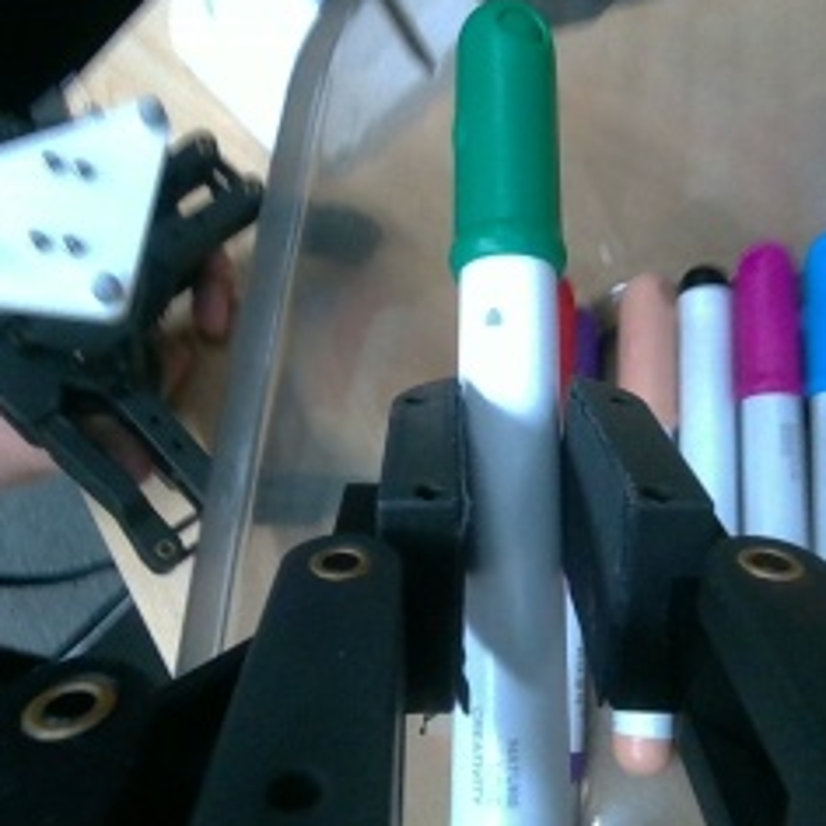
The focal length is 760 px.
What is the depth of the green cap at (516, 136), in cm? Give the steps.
True span ≈ 1.5 cm
Edge pixels: (452, 139), (557, 135)
Apparent span = √((557 − 452)² + (139 − 135)²) = 105 px
Distance from the camera = focal length × true span ÷ apparent span = 760 × 1.5 ÷ 105 = 10.9 cm
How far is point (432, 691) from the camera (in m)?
0.081
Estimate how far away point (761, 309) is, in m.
0.207
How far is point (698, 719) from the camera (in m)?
0.074
